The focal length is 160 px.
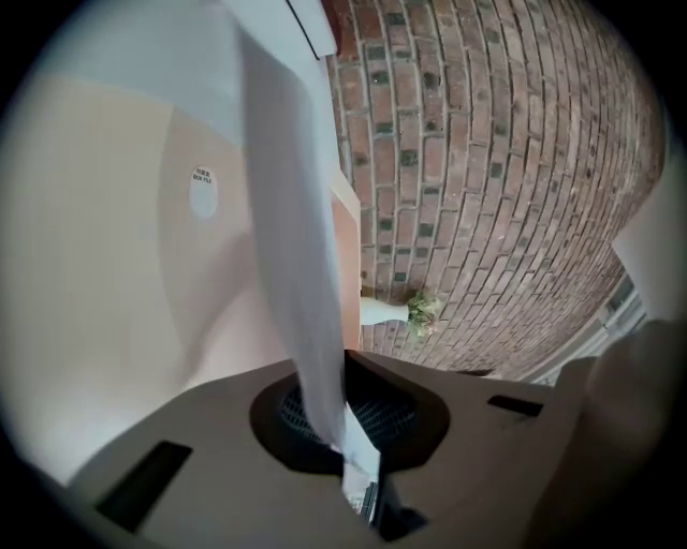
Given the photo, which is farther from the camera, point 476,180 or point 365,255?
point 365,255

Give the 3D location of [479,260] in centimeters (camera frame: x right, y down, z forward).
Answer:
(51.2, -4.9, 50.7)

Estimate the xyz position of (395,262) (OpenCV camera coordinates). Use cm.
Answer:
(19.6, -4.1, 59.1)

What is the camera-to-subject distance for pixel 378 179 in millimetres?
424

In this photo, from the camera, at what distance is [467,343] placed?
2.823ft

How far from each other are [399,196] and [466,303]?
0.595 m

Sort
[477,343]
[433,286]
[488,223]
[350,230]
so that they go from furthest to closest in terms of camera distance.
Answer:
[477,343] → [433,286] → [488,223] → [350,230]

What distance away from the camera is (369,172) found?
416 mm

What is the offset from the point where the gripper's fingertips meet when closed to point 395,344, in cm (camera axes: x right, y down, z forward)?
(33.6, 42.0, 88.0)

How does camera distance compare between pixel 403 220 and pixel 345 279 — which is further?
pixel 403 220

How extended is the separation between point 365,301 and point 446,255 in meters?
0.354

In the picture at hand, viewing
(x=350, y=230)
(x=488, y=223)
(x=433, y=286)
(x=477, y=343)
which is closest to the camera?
(x=350, y=230)

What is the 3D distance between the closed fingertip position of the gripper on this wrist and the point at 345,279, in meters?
0.225

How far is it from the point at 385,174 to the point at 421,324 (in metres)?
0.543

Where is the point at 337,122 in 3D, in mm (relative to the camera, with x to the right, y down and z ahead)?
(-15, -404, 343)

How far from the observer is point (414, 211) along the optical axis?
1.512 ft

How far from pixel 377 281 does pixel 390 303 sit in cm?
15.3

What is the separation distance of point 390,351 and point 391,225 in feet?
3.008

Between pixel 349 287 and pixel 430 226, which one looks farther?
pixel 430 226

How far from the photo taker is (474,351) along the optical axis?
912 millimetres

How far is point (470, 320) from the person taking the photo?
717 millimetres

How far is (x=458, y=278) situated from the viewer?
1.891 ft

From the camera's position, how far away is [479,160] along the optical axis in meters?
0.318

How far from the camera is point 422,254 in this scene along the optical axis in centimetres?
54.9

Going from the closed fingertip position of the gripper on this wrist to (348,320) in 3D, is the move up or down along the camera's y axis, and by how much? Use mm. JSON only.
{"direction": "down", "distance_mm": 46}

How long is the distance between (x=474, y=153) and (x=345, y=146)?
363 millimetres
